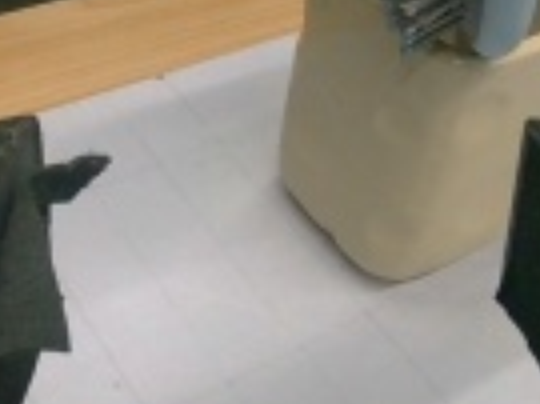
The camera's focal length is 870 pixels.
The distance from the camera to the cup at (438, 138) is 27.0 centimetres.
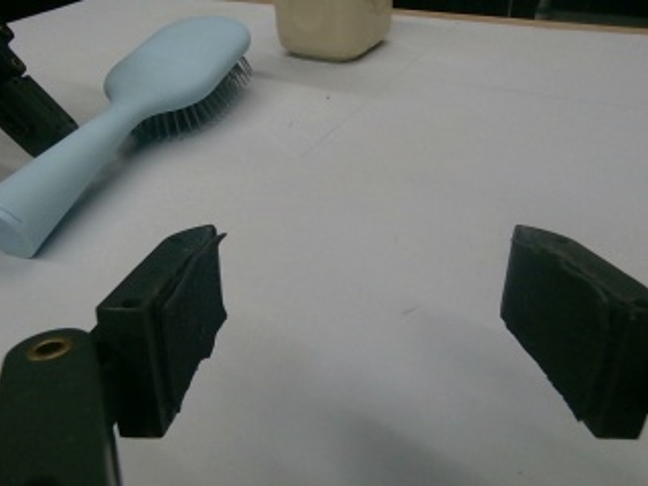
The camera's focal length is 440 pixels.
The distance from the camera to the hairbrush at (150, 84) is 24.9 centimetres.
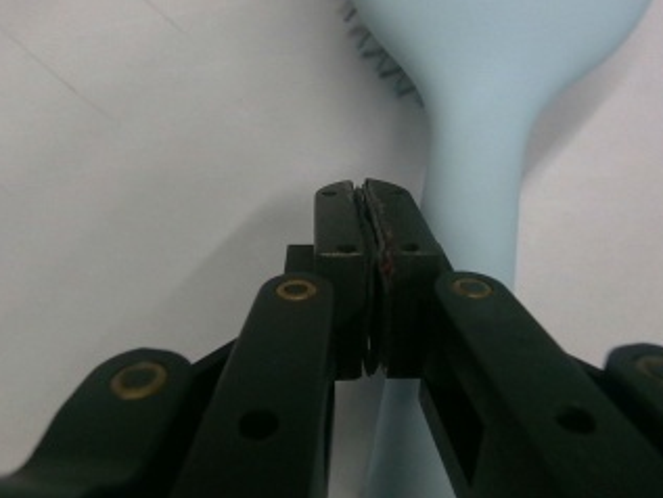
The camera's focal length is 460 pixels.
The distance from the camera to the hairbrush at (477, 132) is 8.5 centimetres.
